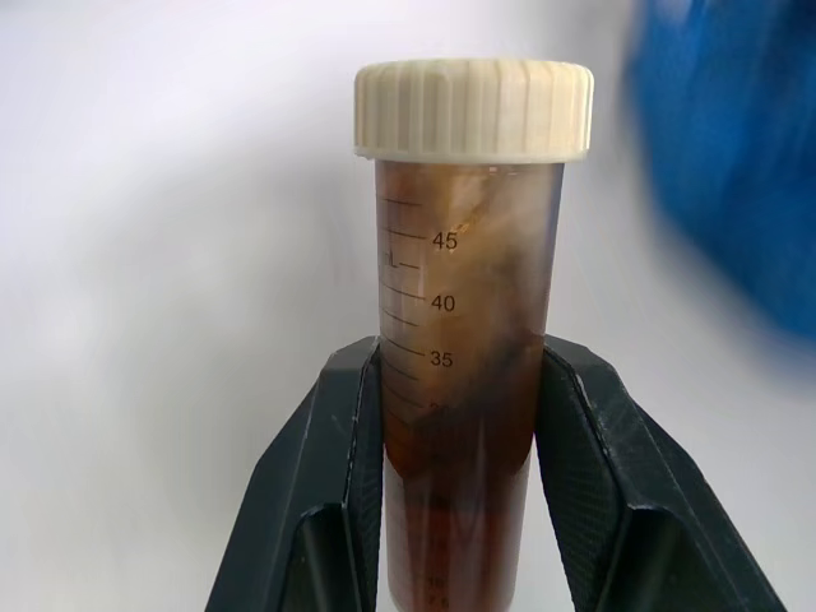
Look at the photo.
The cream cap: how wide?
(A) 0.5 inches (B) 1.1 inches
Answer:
A
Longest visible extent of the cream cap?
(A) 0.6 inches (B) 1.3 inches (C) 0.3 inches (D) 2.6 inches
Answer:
B
